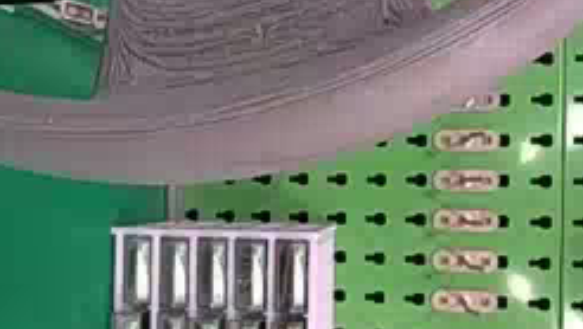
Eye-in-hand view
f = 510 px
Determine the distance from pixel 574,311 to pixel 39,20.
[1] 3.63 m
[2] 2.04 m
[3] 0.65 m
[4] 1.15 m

3

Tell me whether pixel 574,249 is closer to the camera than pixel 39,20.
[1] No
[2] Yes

1

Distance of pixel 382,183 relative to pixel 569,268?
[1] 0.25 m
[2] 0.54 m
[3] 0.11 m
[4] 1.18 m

1

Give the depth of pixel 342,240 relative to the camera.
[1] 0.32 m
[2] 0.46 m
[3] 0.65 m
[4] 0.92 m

3

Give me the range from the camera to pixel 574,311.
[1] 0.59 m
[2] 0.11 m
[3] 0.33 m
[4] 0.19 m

1

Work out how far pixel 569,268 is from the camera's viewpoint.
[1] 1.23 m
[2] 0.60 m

2

